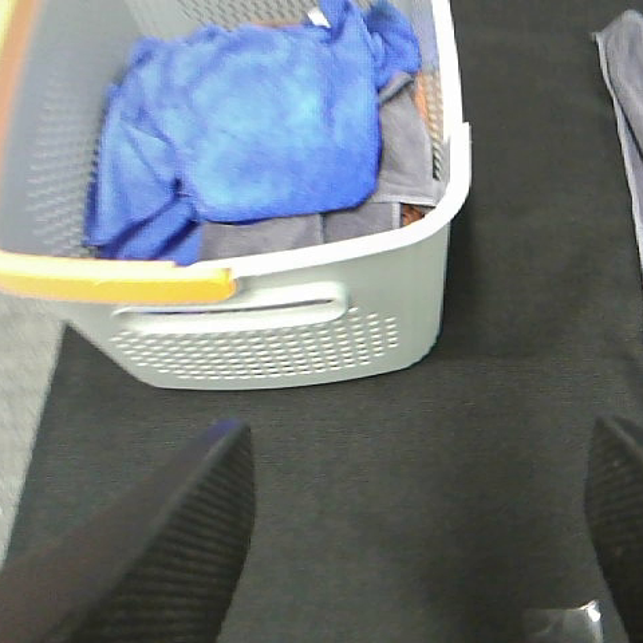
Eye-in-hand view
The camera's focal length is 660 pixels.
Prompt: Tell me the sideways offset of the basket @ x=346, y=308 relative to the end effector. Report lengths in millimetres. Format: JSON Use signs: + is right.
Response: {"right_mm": -36}

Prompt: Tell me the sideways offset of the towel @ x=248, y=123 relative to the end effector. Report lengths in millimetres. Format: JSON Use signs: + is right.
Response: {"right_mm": -116}

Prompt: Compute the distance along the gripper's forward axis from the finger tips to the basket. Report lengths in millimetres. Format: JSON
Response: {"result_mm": 229}

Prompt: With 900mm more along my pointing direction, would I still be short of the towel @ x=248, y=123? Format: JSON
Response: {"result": false}

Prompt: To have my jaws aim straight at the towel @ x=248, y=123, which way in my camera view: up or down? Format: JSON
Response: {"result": "up"}

